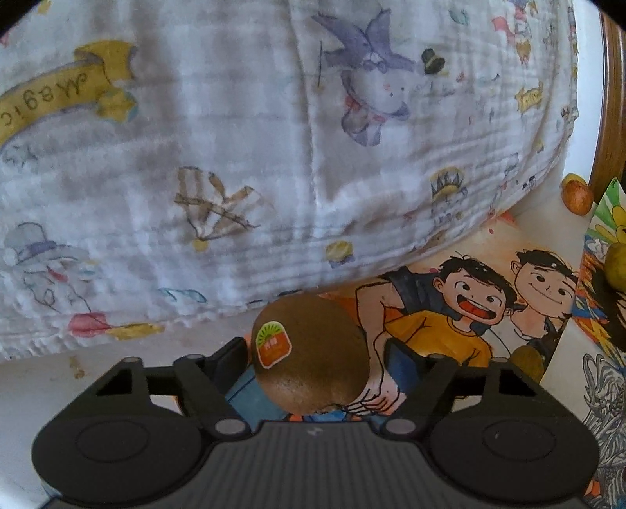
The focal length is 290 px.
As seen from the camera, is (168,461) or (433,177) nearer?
(168,461)

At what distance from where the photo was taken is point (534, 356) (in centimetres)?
13.8

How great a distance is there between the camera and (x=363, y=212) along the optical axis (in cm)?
13.5

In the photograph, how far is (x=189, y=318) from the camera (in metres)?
0.133

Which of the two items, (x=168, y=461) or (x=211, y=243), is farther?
(x=211, y=243)

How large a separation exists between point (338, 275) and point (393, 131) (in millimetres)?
79

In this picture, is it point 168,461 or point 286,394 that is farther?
point 286,394

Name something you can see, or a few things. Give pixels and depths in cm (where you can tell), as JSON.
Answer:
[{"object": "pale counter", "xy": [39, 379]}, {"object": "small brown fruit", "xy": [526, 361], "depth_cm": 13.7}, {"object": "kiwi", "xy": [313, 364], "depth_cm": 11.3}]

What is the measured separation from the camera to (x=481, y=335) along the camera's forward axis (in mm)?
180

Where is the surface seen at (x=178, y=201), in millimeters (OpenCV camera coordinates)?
(-50, -26, 96)

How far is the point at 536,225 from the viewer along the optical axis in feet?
1.027

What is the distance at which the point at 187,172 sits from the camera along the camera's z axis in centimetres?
9.1

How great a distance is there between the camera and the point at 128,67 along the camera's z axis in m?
0.060

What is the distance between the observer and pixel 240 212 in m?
0.109

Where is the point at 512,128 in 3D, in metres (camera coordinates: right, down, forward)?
(0.153, -0.112, 0.168)

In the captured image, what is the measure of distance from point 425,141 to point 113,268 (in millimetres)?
158

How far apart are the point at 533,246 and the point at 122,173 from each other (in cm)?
37.3

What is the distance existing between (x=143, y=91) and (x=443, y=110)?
14.0 cm
